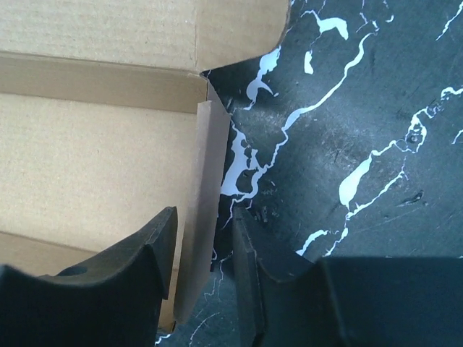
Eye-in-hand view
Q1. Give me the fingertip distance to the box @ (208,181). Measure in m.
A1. 0.023

